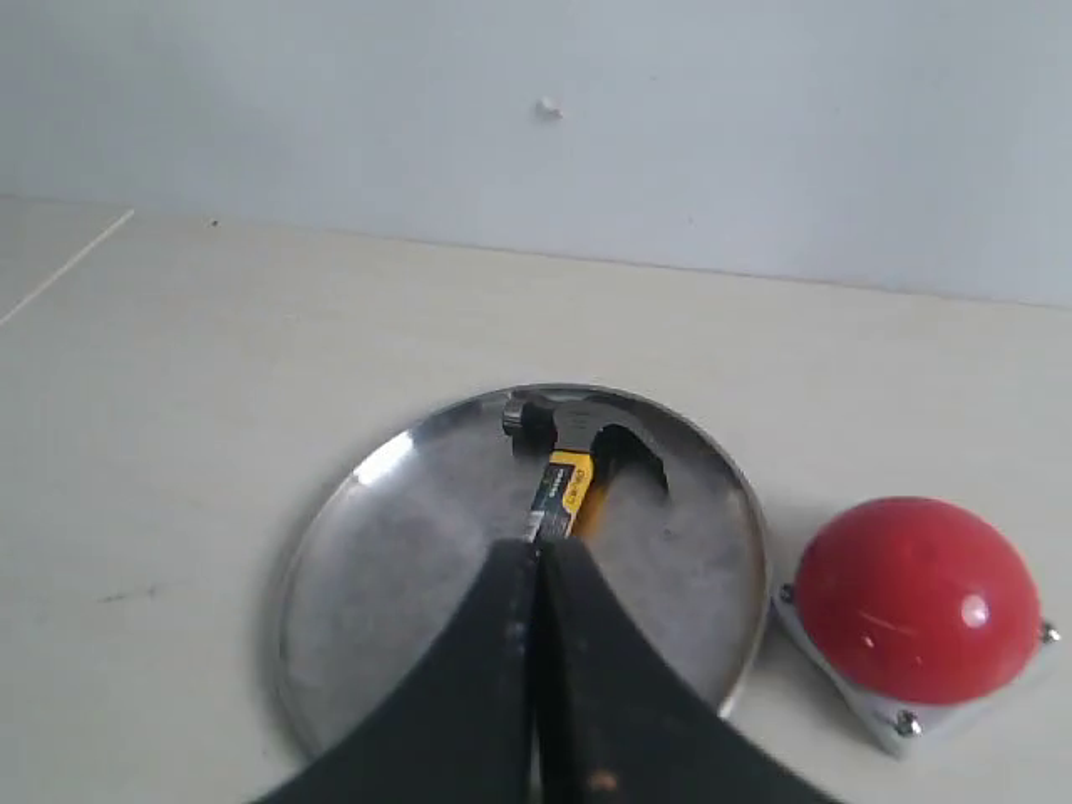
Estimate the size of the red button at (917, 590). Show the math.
True size ≈ 7.9 cm
Edges: (917, 498), (917, 702)
Size in the image = 702 - 498 = 204 px
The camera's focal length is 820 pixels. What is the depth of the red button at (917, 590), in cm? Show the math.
Distance from the camera = focal length × true size / size in the image = 820 × 7.9 / 204 = 31.8 cm
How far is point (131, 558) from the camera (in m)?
0.523
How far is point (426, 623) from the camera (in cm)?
44.0
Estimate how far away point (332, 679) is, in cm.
42.6
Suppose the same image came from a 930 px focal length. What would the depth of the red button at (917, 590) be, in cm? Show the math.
Distance from the camera = focal length × true size / size in the image = 930 × 7.9 / 204 = 36.0 cm
